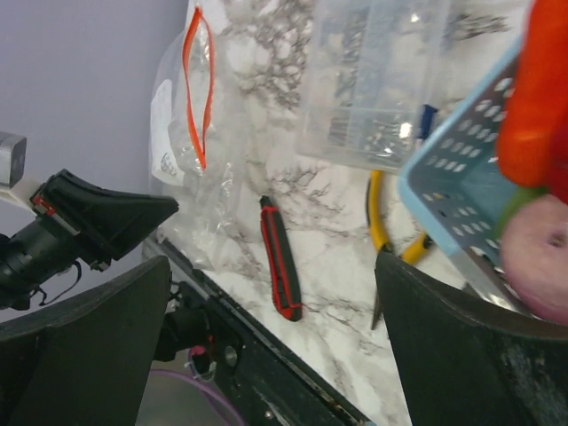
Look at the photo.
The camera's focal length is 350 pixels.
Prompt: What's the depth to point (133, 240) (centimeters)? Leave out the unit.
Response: 37.9

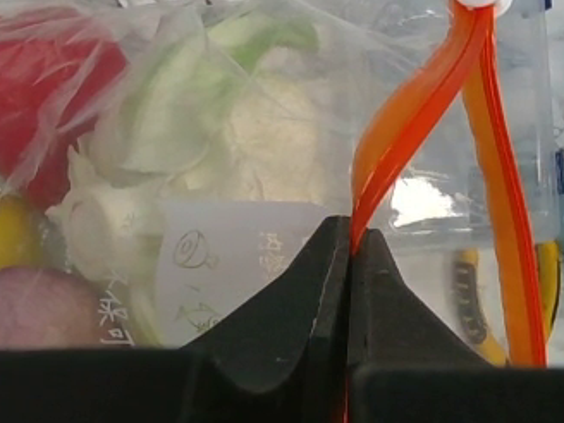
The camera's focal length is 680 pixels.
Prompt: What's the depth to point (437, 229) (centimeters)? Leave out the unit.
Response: 39.3

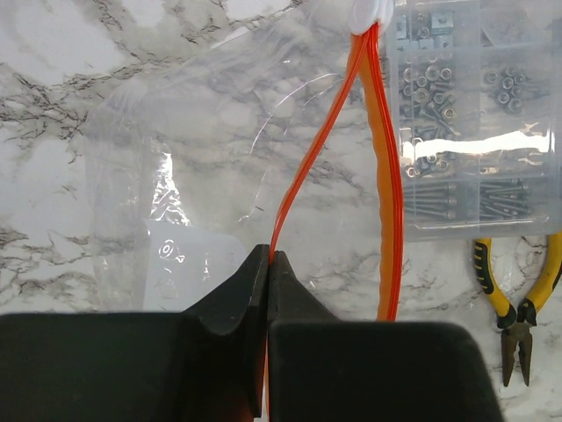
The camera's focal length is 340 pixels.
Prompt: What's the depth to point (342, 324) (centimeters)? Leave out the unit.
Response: 3.2

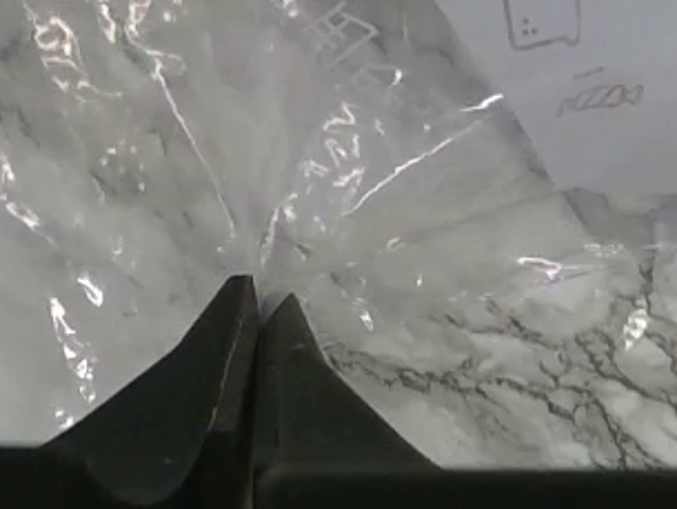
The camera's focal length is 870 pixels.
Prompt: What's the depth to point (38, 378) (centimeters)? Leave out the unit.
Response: 24.3

